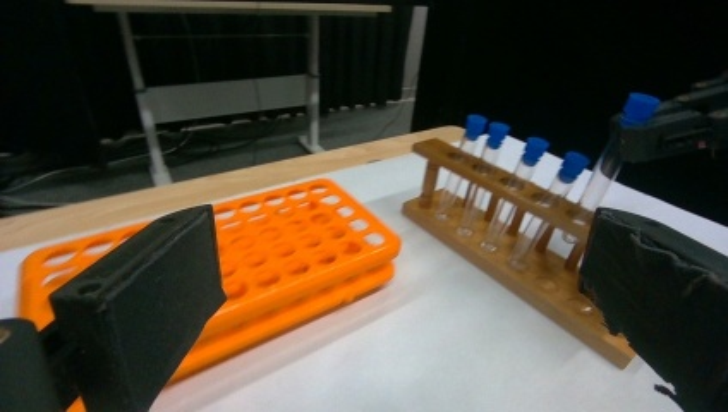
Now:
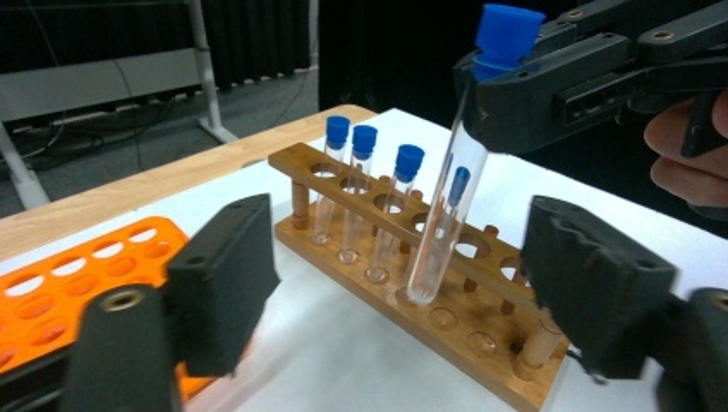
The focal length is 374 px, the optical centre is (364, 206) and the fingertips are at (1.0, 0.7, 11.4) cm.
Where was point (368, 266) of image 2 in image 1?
[481, 241]
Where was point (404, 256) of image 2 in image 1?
[512, 238]
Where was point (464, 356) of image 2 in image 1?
[564, 313]
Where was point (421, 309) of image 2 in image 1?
[527, 276]
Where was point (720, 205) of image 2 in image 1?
out of view
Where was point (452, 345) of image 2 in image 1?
[554, 304]
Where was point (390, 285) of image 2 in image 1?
[500, 256]
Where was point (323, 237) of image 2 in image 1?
[444, 216]
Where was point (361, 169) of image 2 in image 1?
[490, 157]
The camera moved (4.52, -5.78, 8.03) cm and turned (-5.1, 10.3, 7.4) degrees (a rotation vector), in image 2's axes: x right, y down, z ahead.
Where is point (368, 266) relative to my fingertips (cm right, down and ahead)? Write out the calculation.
Match in image 1: (481, 241)
Lens distortion: small
With the camera's turn undone = (481, 241) rotated by (5.1, -10.3, -7.4) degrees = (412, 196)
Parallax in y = 196 − 266 = -70 px
Pixels from centre = 196 − 206 = -10 px
Depth = (focal length × move down − pixels from centre × move ahead) / parallax = (374 × (-5.78) − (-10) × 8.03) / (-70) = (-2161.72 − (-80.3)) / (-70) = -2081.42 / (-70) = 29.7 cm
Right of the camera = (x − centre x) × depth / focal length = (368 − 364) × 29.7 / 374 = 0.3 cm
Down from the camera = (y − centre y) × depth / focal length = (266 − 206) × 29.7 / 374 = 4.8 cm
Offset = (right, down, depth) − fingertips = (0.3, 4.8, 29.7) − (1.0, 0.7, 11.4) = (-0.7, 4.1, 18.3) cm
If I closed now, would that point be between the fingertips? no
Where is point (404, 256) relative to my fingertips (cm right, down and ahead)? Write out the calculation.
Match in image 1: (512, 238)
Lens distortion: small
With the camera's turn undone = (512, 238) rotated by (5.1, -10.3, -7.4) degrees = (439, 190)
Parallax in y = 190 − 256 = -66 px
Pixels from centre = 190 − 206 = -16 px
Depth = (focal length × move down − pixels from centre × move ahead) / parallax = (374 × (-5.78) − (-16) × 8.03) / (-66) = (-2161.72 − (-128.48)) / (-66) = -2033.24 / (-66) = 30.8 cm
Right of the camera = (x − centre x) × depth / focal length = (404 − 364) × 30.8 / 374 = 3.3 cm
Down from the camera = (y − centre y) × depth / focal length = (256 − 206) × 30.8 / 374 = 4.1 cm
Offset = (right, down, depth) − fingertips = (3.3, 4.1, 30.8) − (1.0, 0.7, 11.4) = (2.3, 3.4, 19.4) cm
If I closed now, would that point be between the fingertips? no
